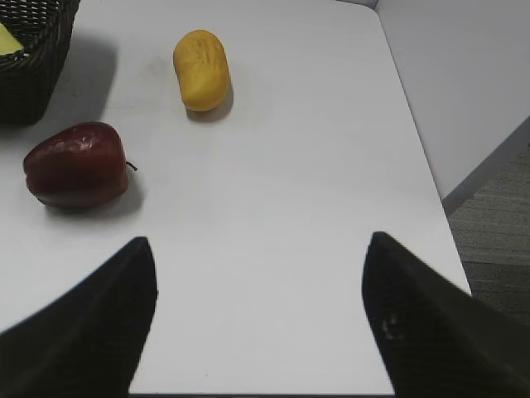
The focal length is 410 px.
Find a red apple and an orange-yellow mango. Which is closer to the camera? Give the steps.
Red apple: pixel (76, 164), depth ≈ 34.8 cm
Orange-yellow mango: pixel (201, 69), depth ≈ 47.5 cm
Comparison: 34.8 < 47.5
Closer to the camera: red apple
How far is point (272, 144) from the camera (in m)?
0.48
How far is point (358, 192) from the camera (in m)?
0.45
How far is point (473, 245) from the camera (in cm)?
141.7
